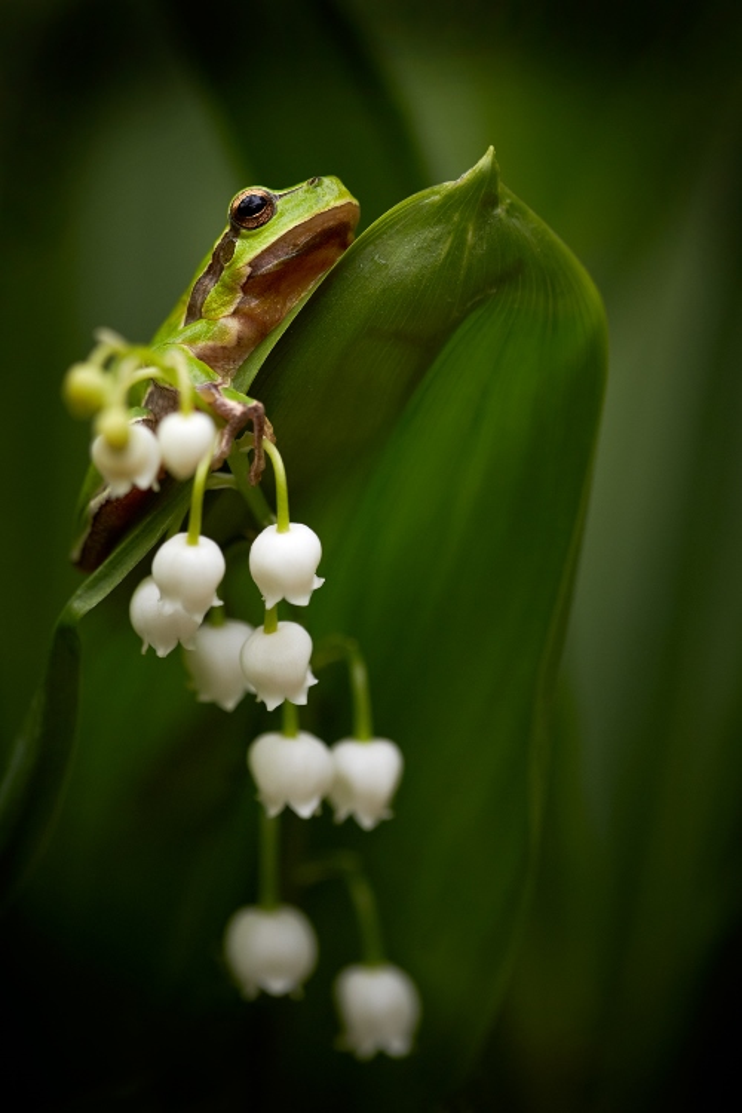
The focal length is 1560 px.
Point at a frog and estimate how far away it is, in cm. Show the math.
Position in the image: (227, 330)
Edge pixels: (79, 567), (328, 175)
Span in the image = √((328 − 79)² + (567 − 175)²) = 464 px
Actual span ≈ 4.2 cm
Depth = focal length × actual span ÷ span in the image = 1560 × 4.2 ÷ 464 = 14.1 cm
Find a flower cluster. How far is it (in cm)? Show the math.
Position in the image: (255, 672)
Edge pixels: (107, 334), (386, 1052)
Span in the image = √((386 − 107)² + (1052 − 334)²) = 770 px
Actual span ≈ 6.5 cm
Depth = focal length × actual span ÷ span in the image = 1560 × 6.5 ÷ 770 = 13.2 cm
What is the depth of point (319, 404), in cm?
13.0
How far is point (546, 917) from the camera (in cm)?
18.7
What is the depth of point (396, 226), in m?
0.12
